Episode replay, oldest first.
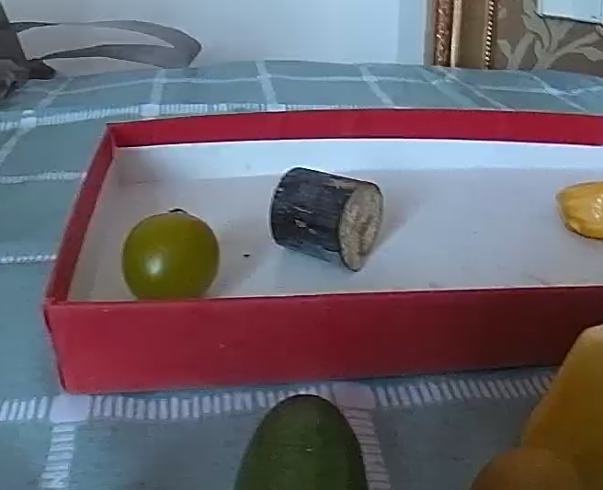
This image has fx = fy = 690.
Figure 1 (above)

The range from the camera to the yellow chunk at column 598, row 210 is 31cm.
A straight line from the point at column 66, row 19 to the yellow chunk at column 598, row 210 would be 65cm long.
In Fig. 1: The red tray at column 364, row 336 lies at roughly 21cm from the camera.
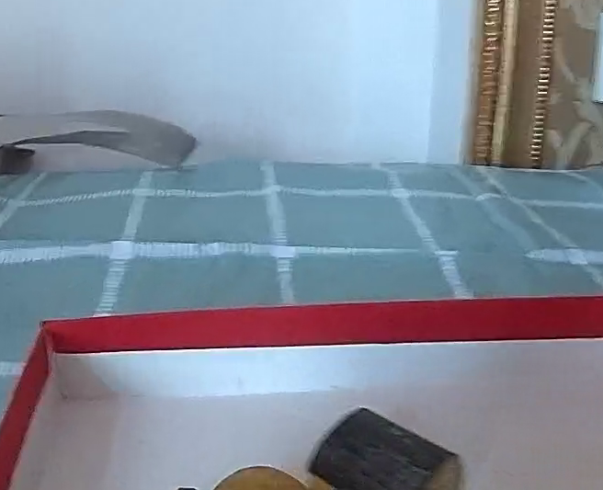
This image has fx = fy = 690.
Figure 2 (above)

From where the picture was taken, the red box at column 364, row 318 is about 26cm away.
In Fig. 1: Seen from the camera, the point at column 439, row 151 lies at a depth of 38cm.
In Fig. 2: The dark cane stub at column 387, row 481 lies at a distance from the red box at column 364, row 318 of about 9cm.
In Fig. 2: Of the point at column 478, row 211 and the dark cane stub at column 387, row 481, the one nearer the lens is the dark cane stub at column 387, row 481.
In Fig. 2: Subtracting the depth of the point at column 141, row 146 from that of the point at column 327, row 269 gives -16cm.
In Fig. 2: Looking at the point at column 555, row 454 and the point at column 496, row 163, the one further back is the point at column 496, row 163.
